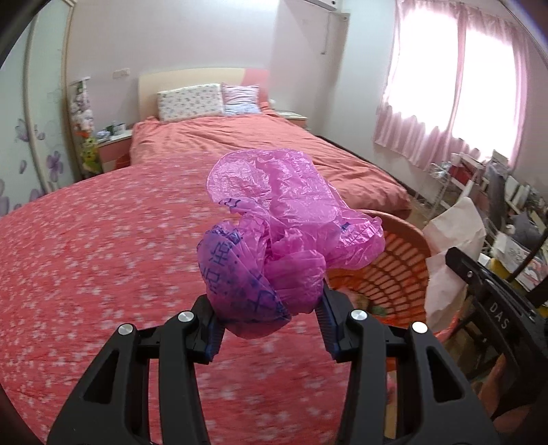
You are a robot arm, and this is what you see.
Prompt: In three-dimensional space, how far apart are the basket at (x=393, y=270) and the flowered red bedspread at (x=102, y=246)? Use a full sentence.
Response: The distance from the basket at (x=393, y=270) to the flowered red bedspread at (x=102, y=246) is 53.9 centimeters.

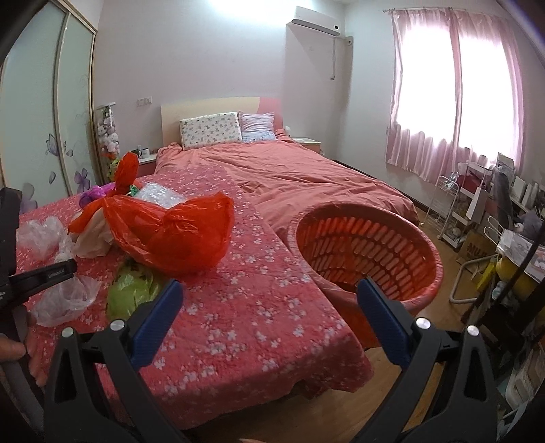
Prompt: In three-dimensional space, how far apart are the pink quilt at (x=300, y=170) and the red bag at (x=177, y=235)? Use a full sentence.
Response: The distance from the pink quilt at (x=300, y=170) to the red bag at (x=177, y=235) is 131.1 centimeters.

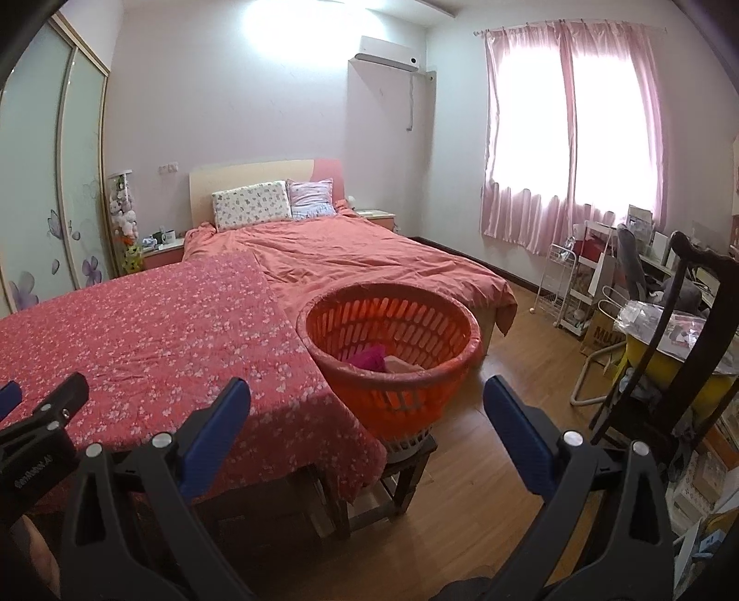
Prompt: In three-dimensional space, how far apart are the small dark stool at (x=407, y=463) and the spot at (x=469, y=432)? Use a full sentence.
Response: The distance from the small dark stool at (x=407, y=463) to the spot at (x=469, y=432) is 66.5 centimeters.

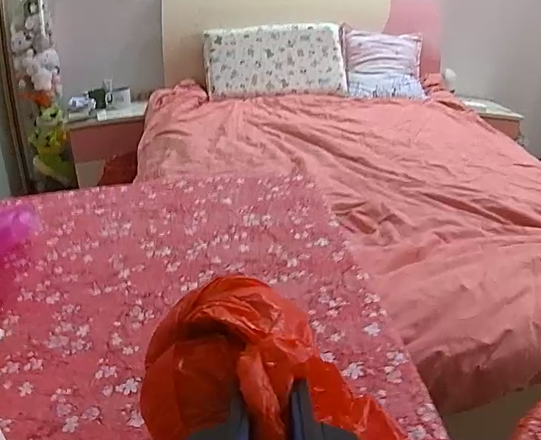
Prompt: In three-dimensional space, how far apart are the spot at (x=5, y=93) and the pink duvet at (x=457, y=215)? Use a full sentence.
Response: The distance from the spot at (x=5, y=93) to the pink duvet at (x=457, y=215) is 225.1 centimeters.

